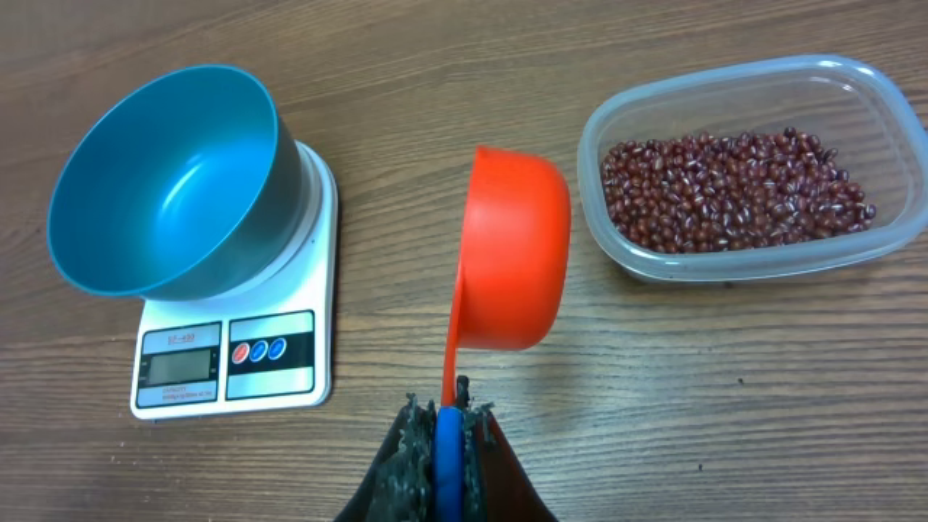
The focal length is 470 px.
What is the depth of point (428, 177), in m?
0.370
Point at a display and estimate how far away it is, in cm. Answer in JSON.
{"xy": [181, 367], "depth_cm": 33.1}
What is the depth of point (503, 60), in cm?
40.1
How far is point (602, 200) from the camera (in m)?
0.248
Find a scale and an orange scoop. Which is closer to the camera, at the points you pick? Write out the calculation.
Scale: at (234, 348), depth ≈ 32.6 cm
Orange scoop: at (516, 212), depth ≈ 12.3 cm
Comparison: 12.3 < 32.6
Closer to the camera: orange scoop
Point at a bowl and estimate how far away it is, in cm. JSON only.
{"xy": [822, 94], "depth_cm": 25.9}
